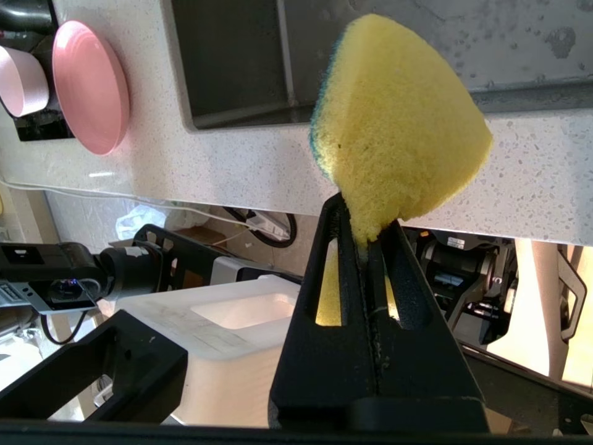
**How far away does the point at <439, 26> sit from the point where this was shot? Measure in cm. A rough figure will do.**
51 cm or so.

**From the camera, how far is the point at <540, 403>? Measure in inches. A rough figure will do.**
It's 14 in away.

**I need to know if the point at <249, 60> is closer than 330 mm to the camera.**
No

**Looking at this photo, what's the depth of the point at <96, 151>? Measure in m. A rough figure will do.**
Close to 0.67 m.

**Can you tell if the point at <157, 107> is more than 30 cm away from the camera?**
Yes

